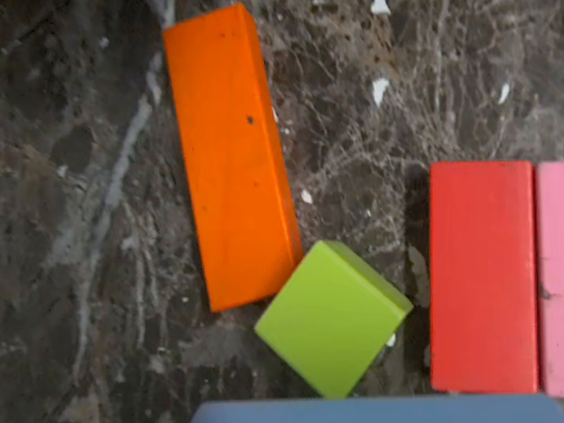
Please report the distance between the lens and the spot at [464, 99]. Report lengths in cm. Digits only.

16.8

Can you tell how far the spot at [402, 417] is from the camera? Report lengths in cm. Digits only.

8.7

Is the camera closer to the lime cube near [333, 330] than to the spot at [454, 85]? Return a boolean.

True

Can you tell if the spot at [200, 322] is more than 45cm away from the camera? Return a boolean.

False

In terms of distance from the camera, does the spot at [239, 191] exceed the spot at [54, 394]? Return a boolean.

False

Guess how far the spot at [386, 129] is from the lens. Report lengths in cm. Digits only.

17.5

How far do you reckon the spot at [402, 417] is from the lime cube near [333, 330]? Report lengths in cm. Digits only.

5.9

